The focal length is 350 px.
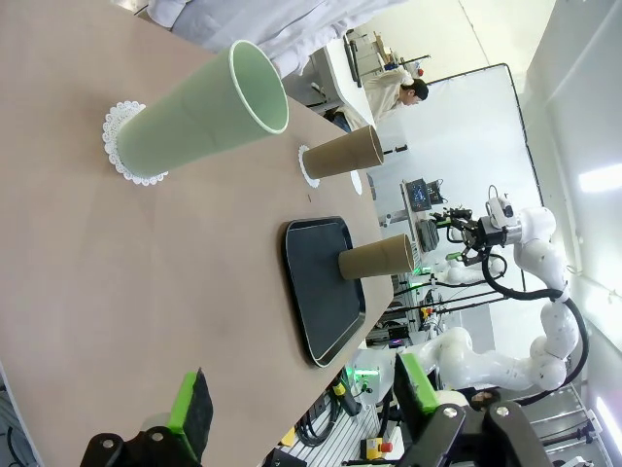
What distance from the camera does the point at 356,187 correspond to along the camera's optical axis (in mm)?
1086

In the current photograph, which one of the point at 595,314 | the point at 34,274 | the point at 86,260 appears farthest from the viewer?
the point at 595,314

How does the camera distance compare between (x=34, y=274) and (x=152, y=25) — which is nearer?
(x=34, y=274)

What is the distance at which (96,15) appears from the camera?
28.6 cm

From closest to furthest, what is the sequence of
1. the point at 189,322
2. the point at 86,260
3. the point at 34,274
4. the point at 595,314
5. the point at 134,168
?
the point at 34,274, the point at 86,260, the point at 134,168, the point at 189,322, the point at 595,314

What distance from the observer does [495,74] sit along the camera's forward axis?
10.586 feet

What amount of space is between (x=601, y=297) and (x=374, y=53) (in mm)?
4103

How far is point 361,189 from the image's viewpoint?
1.129 metres

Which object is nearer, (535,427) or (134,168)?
(134,168)

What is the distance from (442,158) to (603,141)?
1724 mm

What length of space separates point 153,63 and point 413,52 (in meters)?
4.764

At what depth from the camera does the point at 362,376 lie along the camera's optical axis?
106.8 centimetres

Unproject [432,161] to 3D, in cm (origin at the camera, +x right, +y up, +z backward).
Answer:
(133.7, 81.9, -347.9)

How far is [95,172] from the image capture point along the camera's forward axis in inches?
11.02

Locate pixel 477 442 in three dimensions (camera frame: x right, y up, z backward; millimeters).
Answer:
(53, -62, -87)

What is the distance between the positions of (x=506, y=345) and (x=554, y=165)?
2.152m

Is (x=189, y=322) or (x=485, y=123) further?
(x=485, y=123)

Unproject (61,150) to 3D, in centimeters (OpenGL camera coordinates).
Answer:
(-21.1, 7.7, -24.7)

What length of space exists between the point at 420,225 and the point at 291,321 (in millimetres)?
2200

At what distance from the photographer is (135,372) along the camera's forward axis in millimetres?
277

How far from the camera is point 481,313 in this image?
2.673 m

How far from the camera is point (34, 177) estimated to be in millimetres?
221

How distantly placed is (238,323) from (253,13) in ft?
1.965
